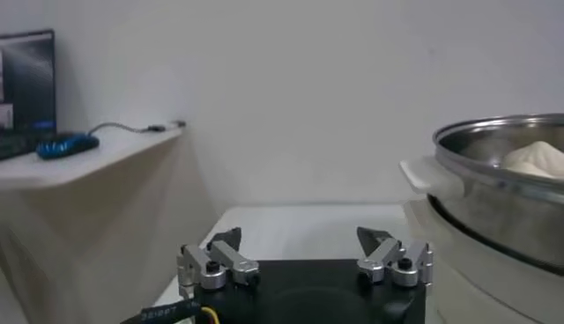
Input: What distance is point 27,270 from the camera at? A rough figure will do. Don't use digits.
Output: Ninety-two centimetres
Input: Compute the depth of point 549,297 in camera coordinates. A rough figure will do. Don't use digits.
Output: Twenty-two centimetres
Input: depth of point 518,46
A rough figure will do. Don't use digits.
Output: Fifty-two centimetres
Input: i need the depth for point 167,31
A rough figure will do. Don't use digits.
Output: Sixty-three centimetres
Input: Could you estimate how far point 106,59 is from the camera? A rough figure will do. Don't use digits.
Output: Sixty-eight centimetres
